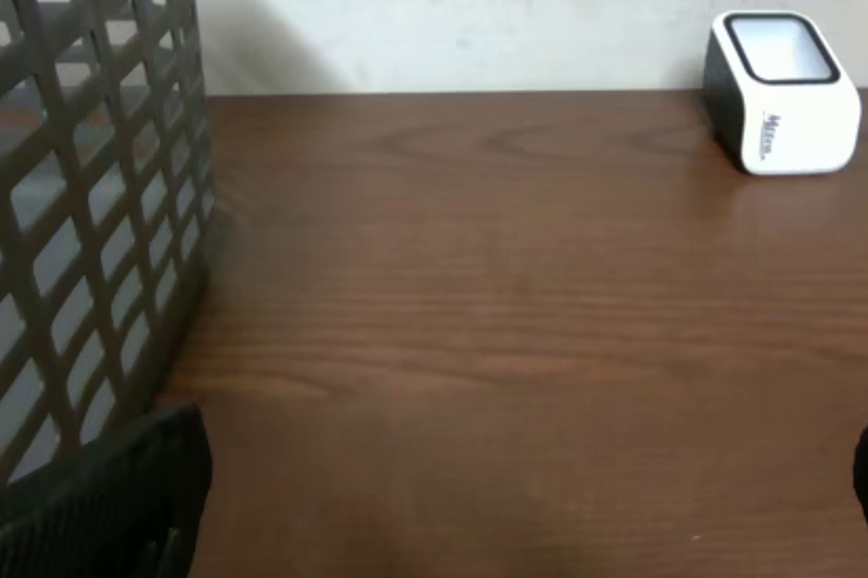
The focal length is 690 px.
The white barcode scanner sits 16.8 inches from the gripper's fingertips.
